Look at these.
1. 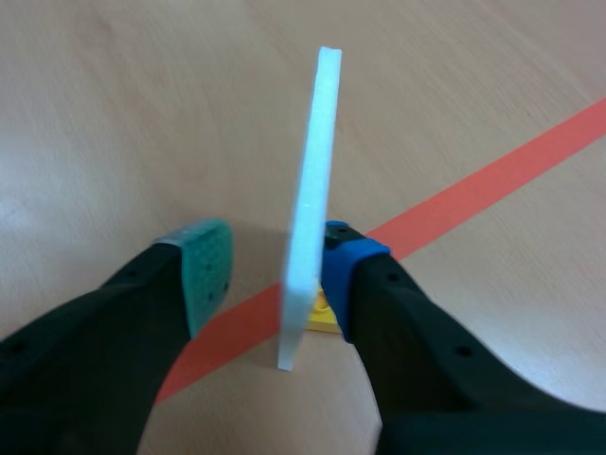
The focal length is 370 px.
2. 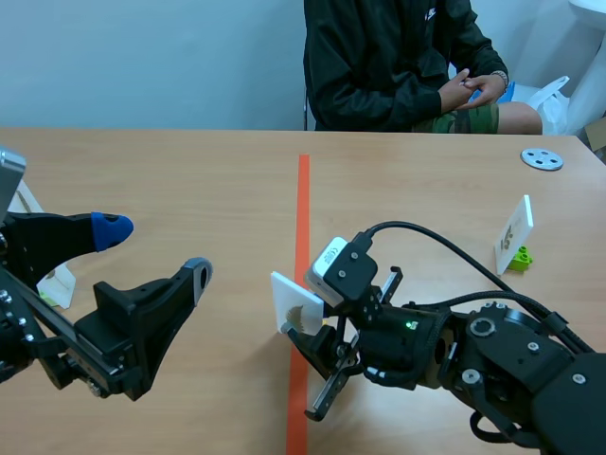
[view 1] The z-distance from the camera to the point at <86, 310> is 2.8 inches.
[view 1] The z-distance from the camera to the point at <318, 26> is 10.3 inches.
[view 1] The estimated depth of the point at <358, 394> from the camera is 6.4 inches.
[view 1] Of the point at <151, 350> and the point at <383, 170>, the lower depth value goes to the point at <151, 350>.
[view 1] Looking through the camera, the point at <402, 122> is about 9.1 inches away.
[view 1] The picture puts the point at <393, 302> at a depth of 3.2 inches.
